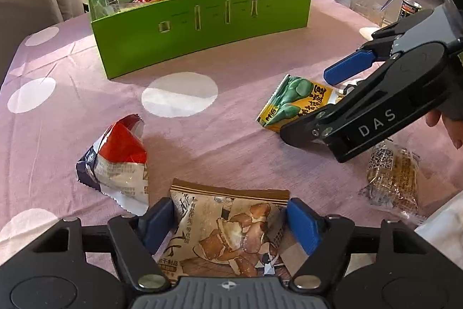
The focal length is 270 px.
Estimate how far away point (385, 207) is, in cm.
16.0
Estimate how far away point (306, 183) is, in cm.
17.7
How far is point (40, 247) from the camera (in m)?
0.07
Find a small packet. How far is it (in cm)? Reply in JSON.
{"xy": [227, 233], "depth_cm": 13.4}
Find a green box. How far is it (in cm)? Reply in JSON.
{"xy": [144, 36], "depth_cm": 24.8}
